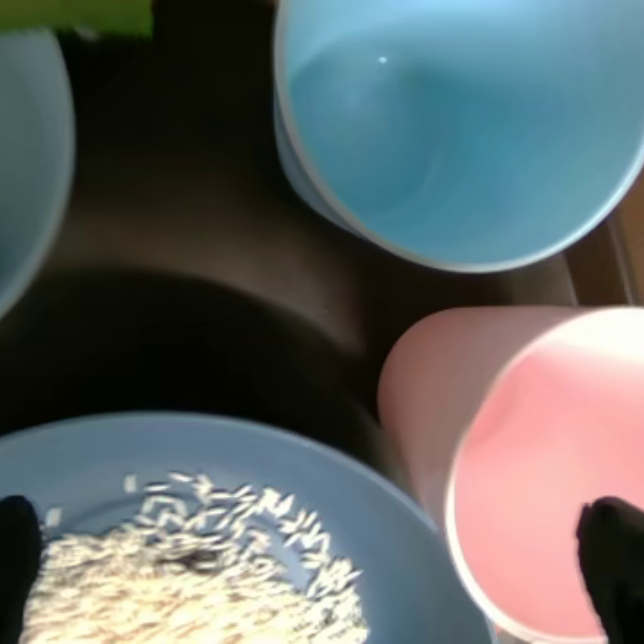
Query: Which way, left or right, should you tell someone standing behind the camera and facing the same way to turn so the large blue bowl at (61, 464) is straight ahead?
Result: left
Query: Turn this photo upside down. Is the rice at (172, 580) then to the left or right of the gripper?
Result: right
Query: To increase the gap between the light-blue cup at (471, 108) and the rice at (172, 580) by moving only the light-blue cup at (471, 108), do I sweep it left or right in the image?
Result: right
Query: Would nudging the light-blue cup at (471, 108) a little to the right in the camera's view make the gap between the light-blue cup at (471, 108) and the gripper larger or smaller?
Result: larger
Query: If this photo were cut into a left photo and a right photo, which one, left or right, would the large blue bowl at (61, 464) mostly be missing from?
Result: right
